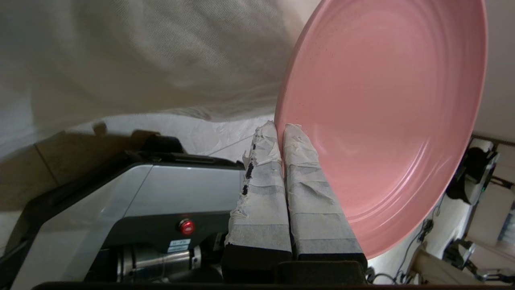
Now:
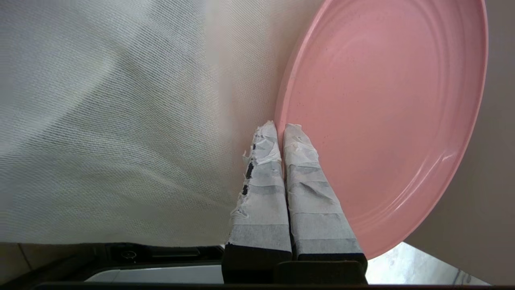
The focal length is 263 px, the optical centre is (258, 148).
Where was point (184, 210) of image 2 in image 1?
[247, 37]
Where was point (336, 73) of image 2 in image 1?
out of view
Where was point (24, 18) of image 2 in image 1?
out of view
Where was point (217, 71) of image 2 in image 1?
out of view
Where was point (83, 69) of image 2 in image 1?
out of view
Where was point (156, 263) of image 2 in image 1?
[181, 163]
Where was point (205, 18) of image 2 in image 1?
out of view
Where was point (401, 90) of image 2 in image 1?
out of view
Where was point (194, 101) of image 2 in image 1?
out of view
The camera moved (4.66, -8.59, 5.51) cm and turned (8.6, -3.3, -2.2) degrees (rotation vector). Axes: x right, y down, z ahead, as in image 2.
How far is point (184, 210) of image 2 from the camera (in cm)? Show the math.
Same point in image 1: (247, 37)
Lens distortion: small
Corrected for the turn = (247, 37) rotated by (-8.6, 3.3, 2.2) degrees = (266, 81)
Parallax in y = 81 − 210 = -129 px
Pixels from centre = 81 − 148 = -67 px
Depth = (focal length × move down − pixels from centre × move ahead) / parallax = (263 × (-8.59) − (-67) × 5.51) / (-129) = (-2259.17 − (-369.17)) / (-129) = -1890 / (-129) = 14.7 cm
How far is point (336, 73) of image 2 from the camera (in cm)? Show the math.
Same point in image 1: out of view, so can't triangulate
Depth ≈ 16.8 cm
